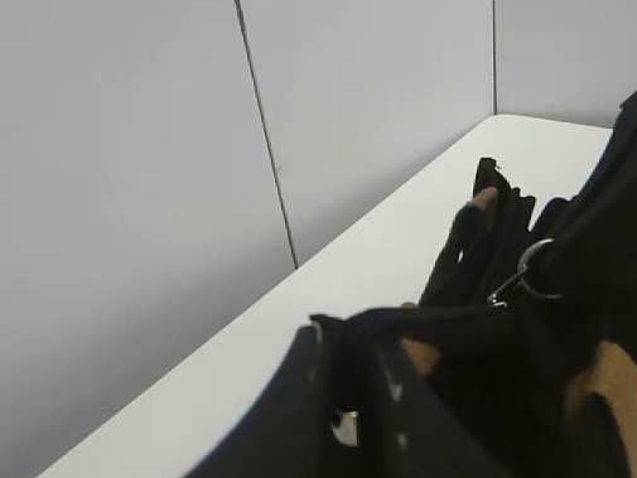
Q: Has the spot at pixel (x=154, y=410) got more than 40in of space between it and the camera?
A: no
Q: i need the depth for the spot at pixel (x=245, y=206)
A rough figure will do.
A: 0.60m
